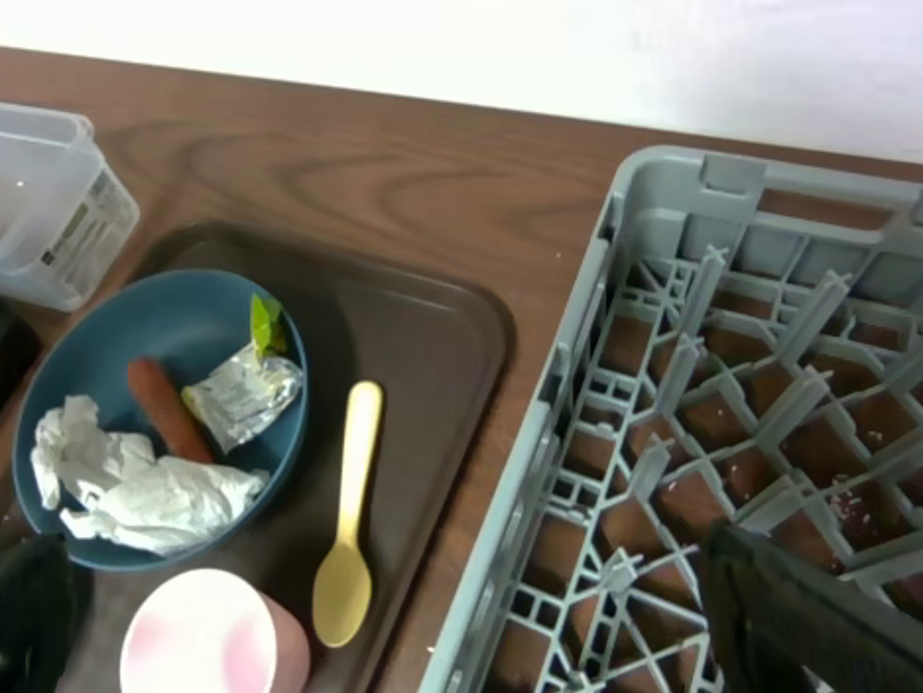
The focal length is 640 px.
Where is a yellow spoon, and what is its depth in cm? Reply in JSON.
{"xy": [343, 581], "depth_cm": 36.5}
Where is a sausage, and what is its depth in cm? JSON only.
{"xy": [150, 384], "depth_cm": 43.3}
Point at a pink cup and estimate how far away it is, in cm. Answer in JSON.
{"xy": [215, 648], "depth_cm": 29.3}
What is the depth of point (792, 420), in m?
0.313
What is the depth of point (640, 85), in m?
0.446
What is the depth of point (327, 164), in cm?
53.4
